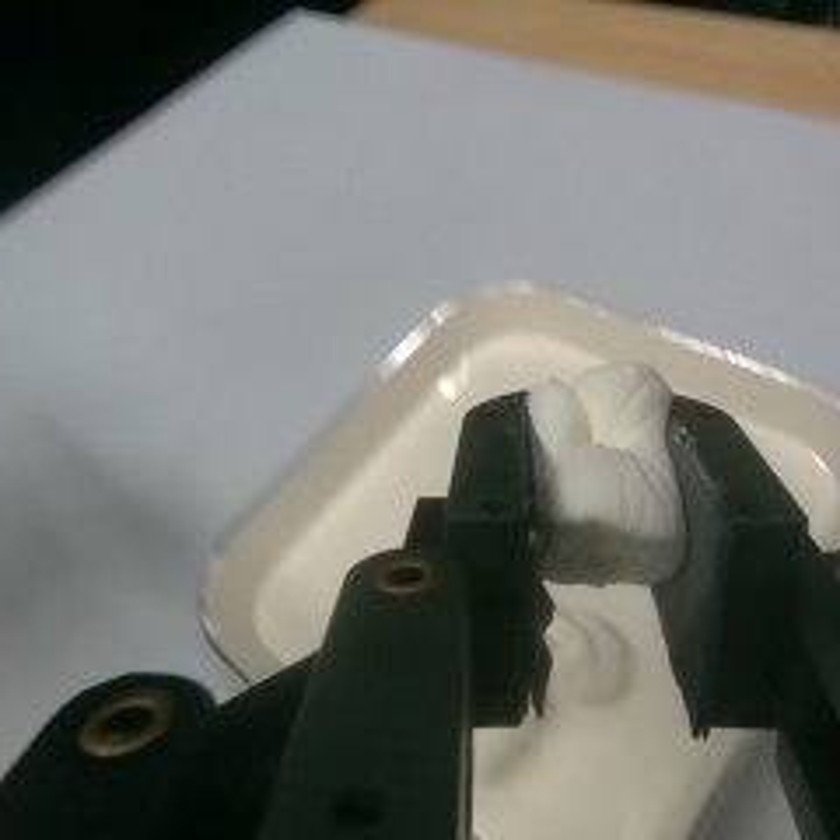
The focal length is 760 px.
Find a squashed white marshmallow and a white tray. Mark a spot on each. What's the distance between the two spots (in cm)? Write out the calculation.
Squashed white marshmallow: pixel (614, 502), depth ≈ 9.1 cm
White tray: pixel (603, 775), depth ≈ 17.7 cm
Gap in the image plane ≈ 7.4 cm
Depth gap = 17.7 - 9.1 = 8.6 cm
Total distance = √(gap in the image plane² + depth gap²) = √(7.4² + 8.6²) = 11.3 cm
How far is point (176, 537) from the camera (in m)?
0.253
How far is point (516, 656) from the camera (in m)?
0.079
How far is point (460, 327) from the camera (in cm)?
26.5
